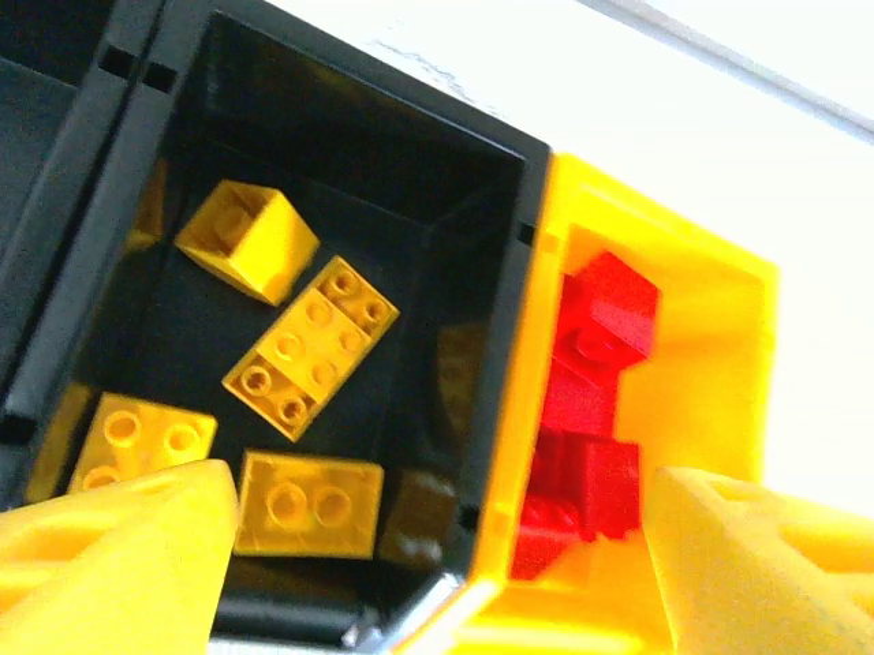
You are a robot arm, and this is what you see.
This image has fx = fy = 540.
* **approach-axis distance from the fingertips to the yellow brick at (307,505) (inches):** 2.4
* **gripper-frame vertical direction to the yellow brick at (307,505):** down
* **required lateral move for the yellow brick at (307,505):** left
